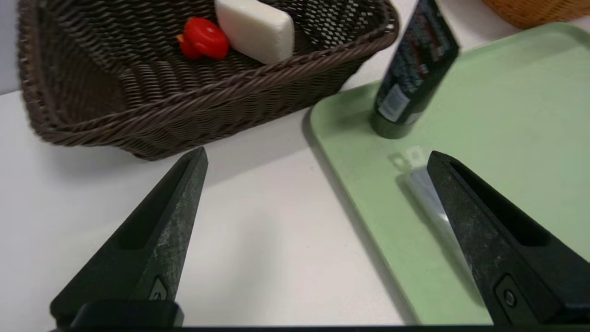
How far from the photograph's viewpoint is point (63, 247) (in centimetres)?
25.8

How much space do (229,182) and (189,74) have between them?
14.2 cm

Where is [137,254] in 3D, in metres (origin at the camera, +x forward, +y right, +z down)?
(0.071, -0.037, 0.022)

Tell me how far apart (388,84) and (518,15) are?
0.274 meters

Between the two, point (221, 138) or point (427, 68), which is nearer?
point (427, 68)

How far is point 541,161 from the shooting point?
0.293 m

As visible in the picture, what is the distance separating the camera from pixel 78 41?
286mm

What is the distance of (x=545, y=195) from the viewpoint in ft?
0.905

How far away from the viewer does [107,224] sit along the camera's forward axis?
267 mm

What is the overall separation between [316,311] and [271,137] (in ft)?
0.551

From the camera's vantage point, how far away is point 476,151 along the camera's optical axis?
0.979 feet

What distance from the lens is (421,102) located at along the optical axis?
245 millimetres

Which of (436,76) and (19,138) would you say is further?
(19,138)

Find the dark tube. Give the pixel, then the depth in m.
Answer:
(415,78), 0.232 m

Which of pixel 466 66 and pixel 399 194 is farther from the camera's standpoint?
pixel 466 66

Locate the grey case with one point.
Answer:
[426,189]

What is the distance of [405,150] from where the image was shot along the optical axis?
29.9 centimetres

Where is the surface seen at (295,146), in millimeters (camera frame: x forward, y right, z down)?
(305, 4, -18)

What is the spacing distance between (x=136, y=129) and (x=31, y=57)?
11.0 centimetres
